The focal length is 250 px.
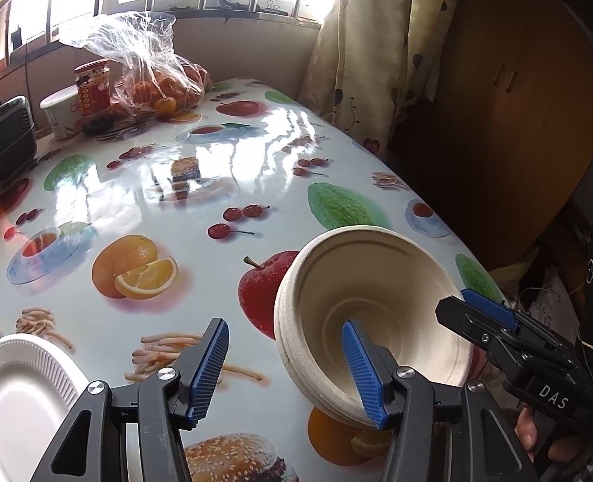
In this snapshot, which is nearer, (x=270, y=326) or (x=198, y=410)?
(x=198, y=410)

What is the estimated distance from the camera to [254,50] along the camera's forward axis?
56.1cm

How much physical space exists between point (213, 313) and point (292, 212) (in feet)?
0.434

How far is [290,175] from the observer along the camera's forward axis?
304mm

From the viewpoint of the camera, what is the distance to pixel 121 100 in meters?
0.325

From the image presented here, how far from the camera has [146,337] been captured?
0.474 ft

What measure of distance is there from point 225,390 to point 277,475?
0.222ft

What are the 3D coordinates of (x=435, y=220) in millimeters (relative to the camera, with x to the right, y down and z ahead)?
(190, -31, 307)

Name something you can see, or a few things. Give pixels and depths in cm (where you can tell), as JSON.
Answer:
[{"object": "nested beige bowls", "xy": [371, 296], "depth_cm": 18.2}, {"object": "white tub", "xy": [58, 112]}, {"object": "white plate", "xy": [19, 394]}, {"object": "red jar", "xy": [93, 91]}, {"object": "table", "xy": [203, 182], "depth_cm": 26.3}]

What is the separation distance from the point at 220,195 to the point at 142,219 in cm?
8.5

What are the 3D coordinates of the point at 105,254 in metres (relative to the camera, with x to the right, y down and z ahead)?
(-0.168, 0.009, 0.176)

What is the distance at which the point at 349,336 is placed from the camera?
10.4 cm

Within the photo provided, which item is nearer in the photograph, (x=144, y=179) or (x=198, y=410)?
(x=198, y=410)

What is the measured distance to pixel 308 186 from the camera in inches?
11.59

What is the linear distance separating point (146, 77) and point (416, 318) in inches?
20.62

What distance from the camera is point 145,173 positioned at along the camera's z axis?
0.255m

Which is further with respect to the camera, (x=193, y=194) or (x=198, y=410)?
(x=193, y=194)

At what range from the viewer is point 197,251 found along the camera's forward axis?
0.202 metres
